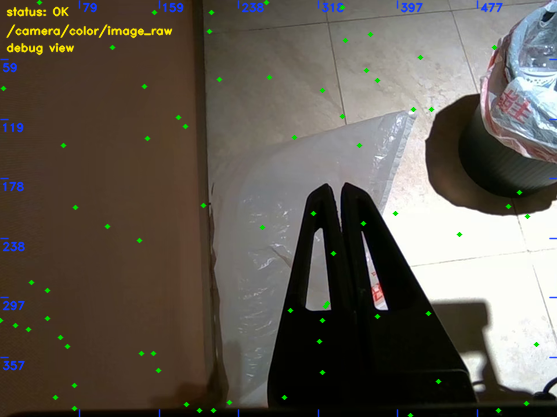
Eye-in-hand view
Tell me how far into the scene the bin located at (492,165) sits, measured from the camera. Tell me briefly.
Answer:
Depth: 0.673 m.
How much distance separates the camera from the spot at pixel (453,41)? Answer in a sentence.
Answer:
It's about 0.917 m away.
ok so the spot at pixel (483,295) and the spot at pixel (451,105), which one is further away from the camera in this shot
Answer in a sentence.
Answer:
That's the spot at pixel (451,105).
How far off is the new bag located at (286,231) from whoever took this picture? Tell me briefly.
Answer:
0.480 m.
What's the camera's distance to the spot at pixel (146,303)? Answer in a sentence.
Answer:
That's 0.380 m.
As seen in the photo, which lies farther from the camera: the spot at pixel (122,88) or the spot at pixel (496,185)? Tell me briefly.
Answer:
The spot at pixel (496,185), by depth.
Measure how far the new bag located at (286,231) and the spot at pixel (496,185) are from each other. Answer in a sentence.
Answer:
My estimate is 0.480 m.
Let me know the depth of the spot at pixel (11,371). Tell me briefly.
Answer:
0.205 m or so.
